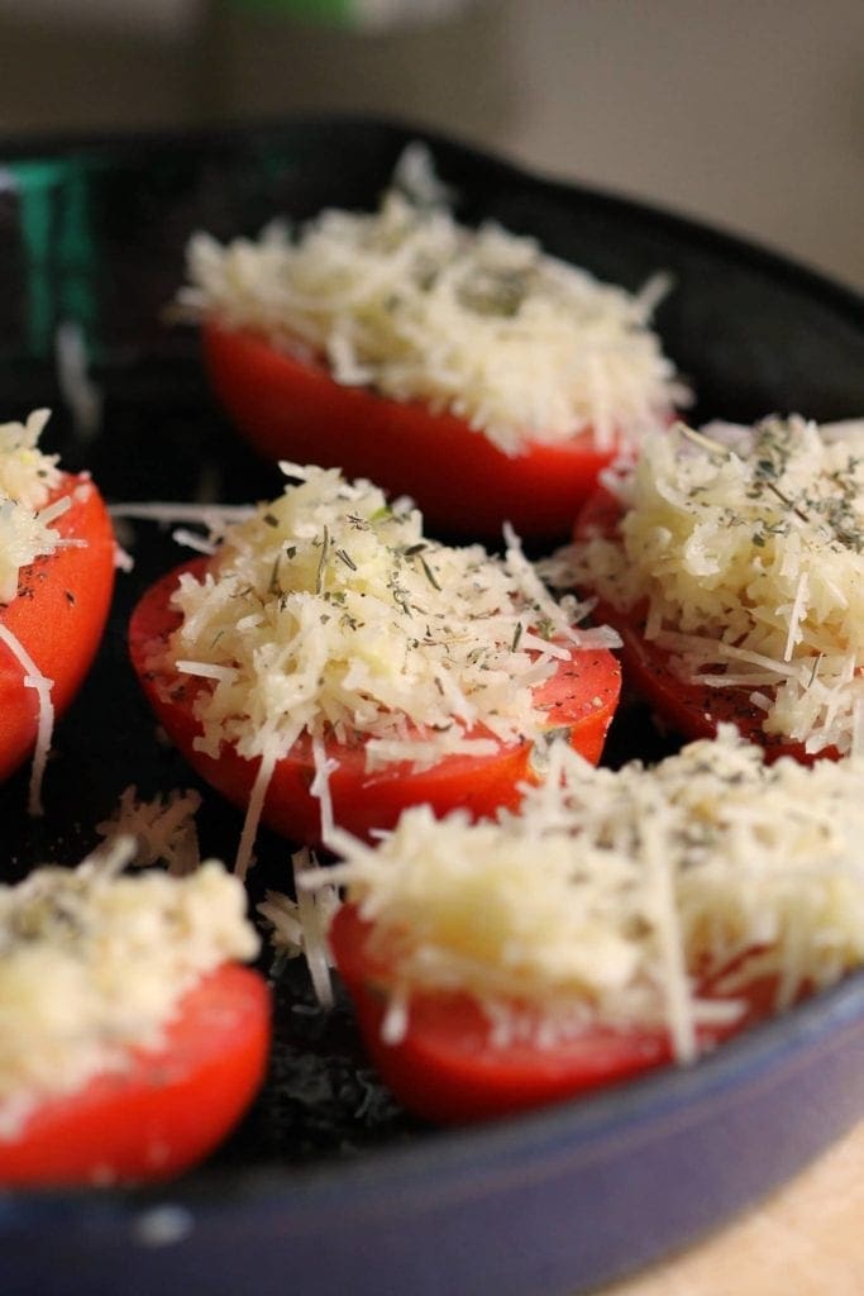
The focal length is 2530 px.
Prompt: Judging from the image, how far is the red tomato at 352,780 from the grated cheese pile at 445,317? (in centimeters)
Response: 9.1

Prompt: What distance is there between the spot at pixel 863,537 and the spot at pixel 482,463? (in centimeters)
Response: 6.3

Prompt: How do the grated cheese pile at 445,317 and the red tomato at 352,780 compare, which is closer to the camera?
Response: red tomato

